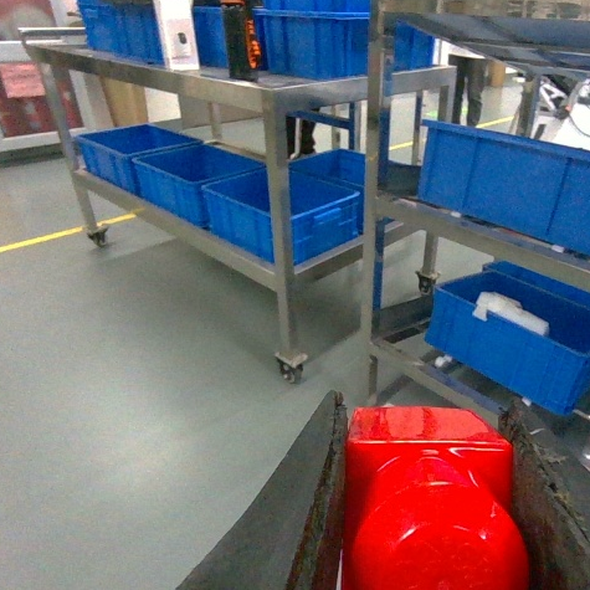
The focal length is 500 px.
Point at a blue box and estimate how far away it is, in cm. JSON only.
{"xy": [578, 199], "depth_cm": 91.4}
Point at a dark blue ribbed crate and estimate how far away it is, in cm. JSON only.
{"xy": [108, 152], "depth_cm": 200.2}
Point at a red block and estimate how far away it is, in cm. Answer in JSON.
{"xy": [429, 471], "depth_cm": 8.4}
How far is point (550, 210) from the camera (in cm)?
95.4
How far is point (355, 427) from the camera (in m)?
0.09
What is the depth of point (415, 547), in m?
0.07
